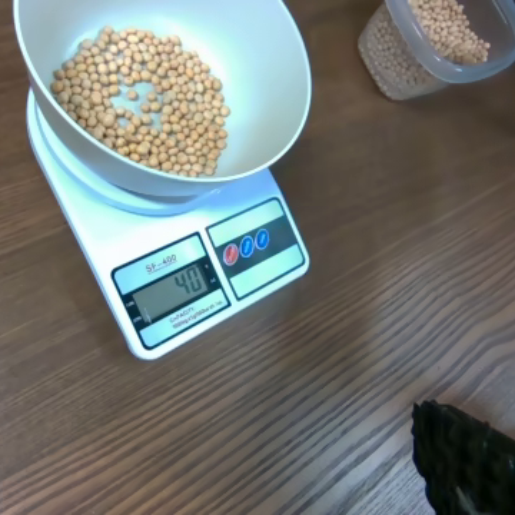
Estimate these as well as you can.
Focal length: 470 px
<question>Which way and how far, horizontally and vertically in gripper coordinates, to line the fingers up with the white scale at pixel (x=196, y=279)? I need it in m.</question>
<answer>left: 0.008 meters / down: 0.076 meters</answer>
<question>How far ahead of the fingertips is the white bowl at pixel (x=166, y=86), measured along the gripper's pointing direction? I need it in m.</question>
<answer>0.254 meters</answer>
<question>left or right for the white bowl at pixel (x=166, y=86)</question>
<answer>left</answer>
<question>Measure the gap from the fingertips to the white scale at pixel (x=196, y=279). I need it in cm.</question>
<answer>21.4 centimeters</answer>
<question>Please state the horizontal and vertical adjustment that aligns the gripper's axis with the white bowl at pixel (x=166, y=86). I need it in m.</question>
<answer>left: 0.028 meters / up: 0.040 meters</answer>
